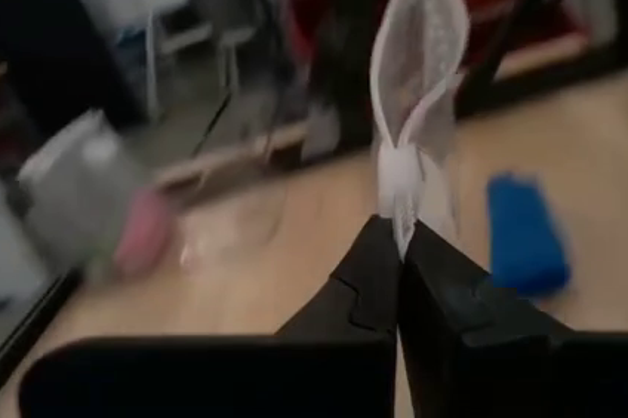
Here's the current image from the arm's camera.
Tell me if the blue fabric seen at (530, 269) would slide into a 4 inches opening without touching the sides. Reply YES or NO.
YES
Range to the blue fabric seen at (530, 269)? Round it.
0.31 meters
